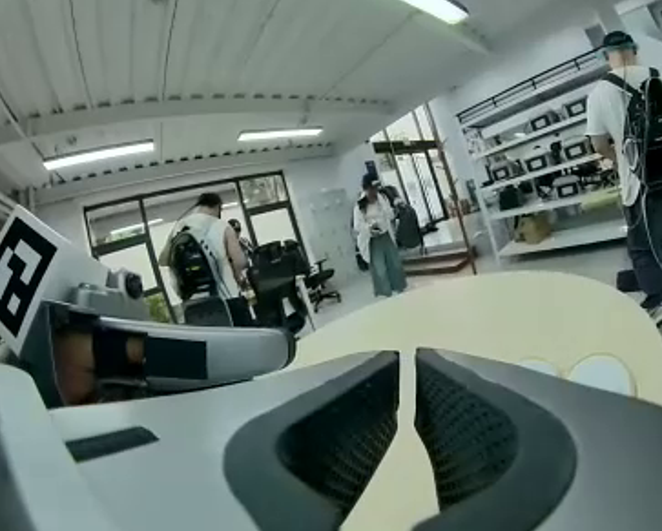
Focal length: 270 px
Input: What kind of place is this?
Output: It looks like an indoor office or workshop space with people in it.
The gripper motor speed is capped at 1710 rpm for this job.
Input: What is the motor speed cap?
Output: 1710 rpm
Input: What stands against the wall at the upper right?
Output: White shelves
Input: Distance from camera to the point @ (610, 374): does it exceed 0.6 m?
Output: nope
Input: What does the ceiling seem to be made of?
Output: It looks like ribbed metal panels painted white.
